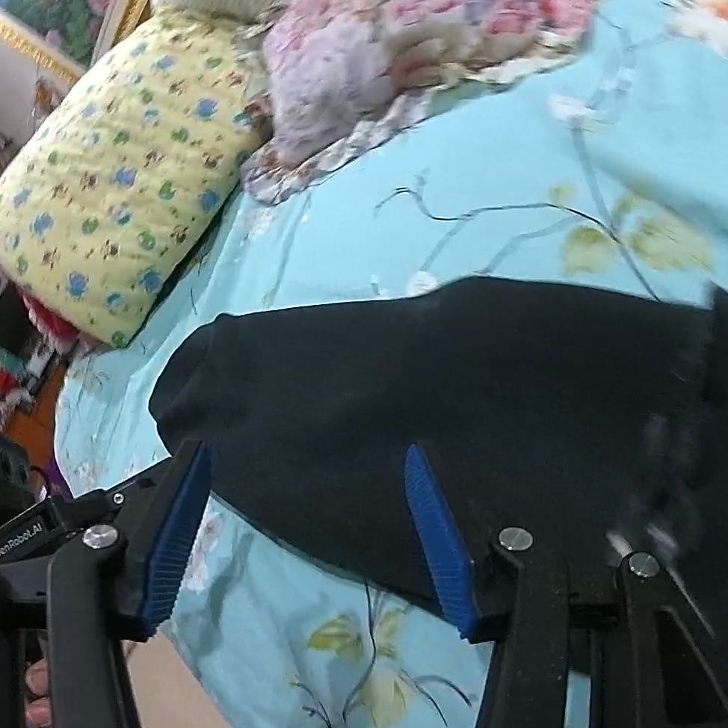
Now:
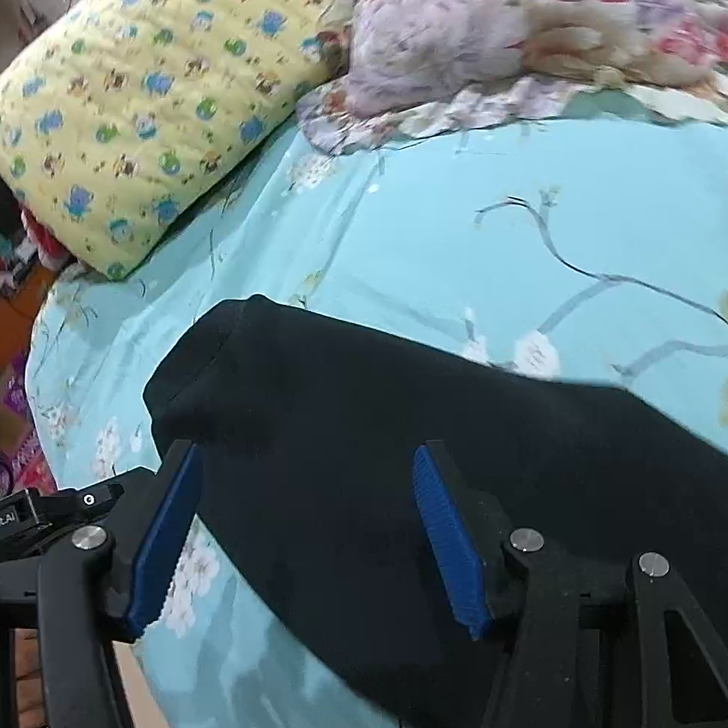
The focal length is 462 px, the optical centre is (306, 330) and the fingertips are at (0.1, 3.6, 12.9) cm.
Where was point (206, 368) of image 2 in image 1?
[192, 376]
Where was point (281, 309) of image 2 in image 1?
[242, 318]
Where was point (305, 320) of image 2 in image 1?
[258, 317]
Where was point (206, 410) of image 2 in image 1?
[196, 405]
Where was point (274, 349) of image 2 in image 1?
[241, 347]
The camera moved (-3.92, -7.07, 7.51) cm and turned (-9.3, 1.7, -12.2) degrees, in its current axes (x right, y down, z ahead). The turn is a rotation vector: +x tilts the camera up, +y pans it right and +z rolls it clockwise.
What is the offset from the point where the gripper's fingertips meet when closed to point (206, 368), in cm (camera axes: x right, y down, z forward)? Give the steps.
Same point in image 1: (192, 376)
Lens distortion: small
With the camera's turn undone = (192, 376) rotated by (9.3, -1.7, 12.2) degrees = (178, 275)
Disparity in y = 275 − 368 = -93 px
Pixels from centre = 275 − 330 = -55 px
Depth = (focal length × move down − pixels from centre × move ahead) ÷ disparity = (462 × (-7.07) − (-55) × 7.51) ÷ (-93) = (-3266.34 − (-413.05)) ÷ (-93) = -2853.29 ÷ (-93) = 30.7 cm
Right of the camera = (x − centre x) × depth ÷ focal length = (206 − 306) × 30.7 ÷ 462 = -6.6 cm
Down from the camera = (y − centre y) × depth ÷ focal length = (368 − 330) × 30.7 ÷ 462 = 2.5 cm
Offset = (right, down, depth) − fingertips = (-6.6, 2.5, 30.7) − (0.1, 3.6, 12.9) = (-6.7, -1.1, 17.8) cm
Between the fingers? no
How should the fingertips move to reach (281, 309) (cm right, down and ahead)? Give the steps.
Same point in image 1: (242, 318)
Lens distortion: small
With the camera's turn undone = (242, 318) rotated by (9.3, -1.7, 12.2) degrees = (239, 227)
Disparity in y = 227 − 309 = -82 px
Pixels from centre = 227 − 330 = -103 px
Depth = (focal length × move down − pixels from centre × move ahead) ÷ disparity = (462 × (-7.07) − (-103) × 7.51) ÷ (-82) = (-3266.34 − (-773.53)) ÷ (-82) = -2492.81 ÷ (-82) = 30.4 cm
Right of the camera = (x − centre x) × depth ÷ focal length = (281 − 306) × 30.4 ÷ 462 = -1.6 cm
Down from the camera = (y − centre y) × depth ÷ focal length = (309 − 330) × 30.4 ÷ 462 = -1.4 cm
Offset = (right, down, depth) − fingertips = (-1.6, -1.4, 30.4) − (0.1, 3.6, 12.9) = (-1.7, -5.0, 17.5) cm
Between the fingers? no
